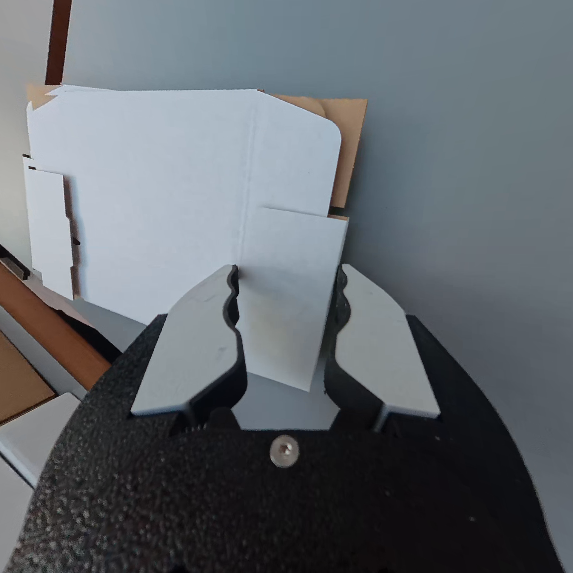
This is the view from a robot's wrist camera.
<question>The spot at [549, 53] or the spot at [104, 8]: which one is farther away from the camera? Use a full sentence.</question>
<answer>Between the spot at [549, 53] and the spot at [104, 8], the greater distance from the camera belongs to the spot at [104, 8].</answer>
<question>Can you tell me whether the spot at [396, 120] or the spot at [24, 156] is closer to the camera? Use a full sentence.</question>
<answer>Weighing the spot at [396, 120] against the spot at [24, 156] for camera distance, the nearer is the spot at [396, 120].</answer>
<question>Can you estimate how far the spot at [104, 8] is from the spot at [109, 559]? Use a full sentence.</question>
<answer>The direct distance between the spot at [109, 559] and the spot at [104, 8] works out to 288mm.</answer>
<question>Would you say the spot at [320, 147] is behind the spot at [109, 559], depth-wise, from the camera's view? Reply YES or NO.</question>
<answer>YES</answer>
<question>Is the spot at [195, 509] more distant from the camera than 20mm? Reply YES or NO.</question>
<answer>YES</answer>
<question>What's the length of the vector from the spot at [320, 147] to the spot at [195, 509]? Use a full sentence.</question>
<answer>The spot at [320, 147] and the spot at [195, 509] are 130mm apart.</answer>
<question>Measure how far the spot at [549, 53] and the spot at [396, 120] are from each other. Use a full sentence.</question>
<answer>The 3D distance between the spot at [549, 53] and the spot at [396, 120] comes to 58mm.</answer>
